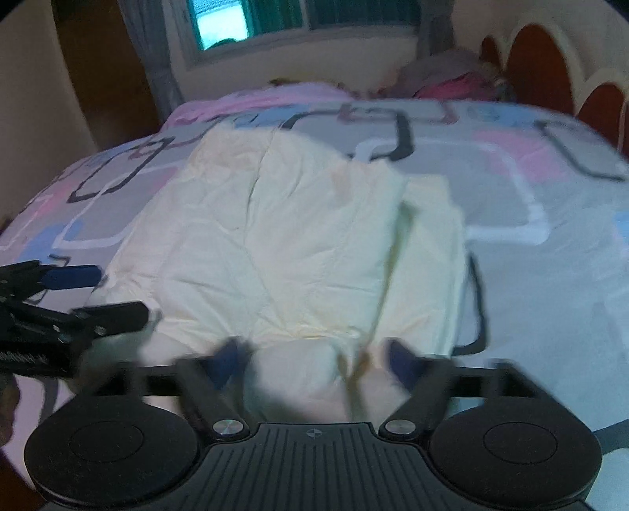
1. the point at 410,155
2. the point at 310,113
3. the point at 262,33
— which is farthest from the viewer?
the point at 262,33

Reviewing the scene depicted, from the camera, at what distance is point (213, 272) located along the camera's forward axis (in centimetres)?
15.0

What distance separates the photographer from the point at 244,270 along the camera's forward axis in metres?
0.15

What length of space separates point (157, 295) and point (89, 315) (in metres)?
0.05

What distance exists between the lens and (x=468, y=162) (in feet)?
1.17

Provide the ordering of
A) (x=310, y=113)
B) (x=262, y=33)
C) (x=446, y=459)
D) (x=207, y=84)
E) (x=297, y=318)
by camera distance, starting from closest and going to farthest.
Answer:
1. (x=446, y=459)
2. (x=297, y=318)
3. (x=310, y=113)
4. (x=262, y=33)
5. (x=207, y=84)

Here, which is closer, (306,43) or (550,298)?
(550,298)

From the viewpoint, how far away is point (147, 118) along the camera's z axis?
172.9cm

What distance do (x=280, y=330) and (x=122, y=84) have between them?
2.45 metres

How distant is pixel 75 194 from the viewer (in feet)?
1.78

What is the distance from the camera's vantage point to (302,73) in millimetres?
1555

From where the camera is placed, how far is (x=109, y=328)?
14.0cm

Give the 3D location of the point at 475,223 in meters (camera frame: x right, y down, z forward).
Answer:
(0.166, -0.050, 0.271)

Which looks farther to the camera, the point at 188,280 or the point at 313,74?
the point at 313,74

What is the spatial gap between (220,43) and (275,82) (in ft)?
1.98

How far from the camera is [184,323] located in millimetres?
143

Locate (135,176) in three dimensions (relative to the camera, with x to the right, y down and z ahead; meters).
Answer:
(-0.388, -0.207, 0.521)

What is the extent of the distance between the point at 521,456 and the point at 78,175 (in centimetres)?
103.4

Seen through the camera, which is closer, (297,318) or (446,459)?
(446,459)

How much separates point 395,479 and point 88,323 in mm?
166

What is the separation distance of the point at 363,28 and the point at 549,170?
5.489ft

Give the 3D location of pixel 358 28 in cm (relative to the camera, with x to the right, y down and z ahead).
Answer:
(25.9, -150.0, 132.8)

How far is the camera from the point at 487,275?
8.92 inches
